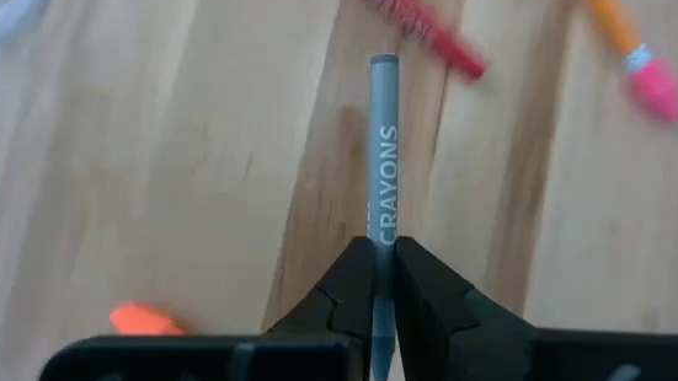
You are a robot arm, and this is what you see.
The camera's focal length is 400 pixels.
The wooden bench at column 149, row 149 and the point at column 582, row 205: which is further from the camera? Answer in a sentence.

Between the wooden bench at column 149, row 149 and the point at column 582, row 205, the more distant from the lens is the point at column 582, row 205.

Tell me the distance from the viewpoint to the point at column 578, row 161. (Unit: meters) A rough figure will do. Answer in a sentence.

The depth at the point at column 578, row 161 is 0.14 m.

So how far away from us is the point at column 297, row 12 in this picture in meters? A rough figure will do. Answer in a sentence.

The range from the camera to the point at column 297, row 12 is 0.13 m.

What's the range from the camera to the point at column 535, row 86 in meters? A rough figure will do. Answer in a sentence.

The depth of the point at column 535, row 86 is 0.14 m.

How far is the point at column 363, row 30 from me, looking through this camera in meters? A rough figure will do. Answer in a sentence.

The point at column 363, row 30 sits 0.13 m from the camera.

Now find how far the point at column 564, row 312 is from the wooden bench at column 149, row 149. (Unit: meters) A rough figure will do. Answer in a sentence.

From the wooden bench at column 149, row 149 to the point at column 564, row 312 it is 0.15 m.

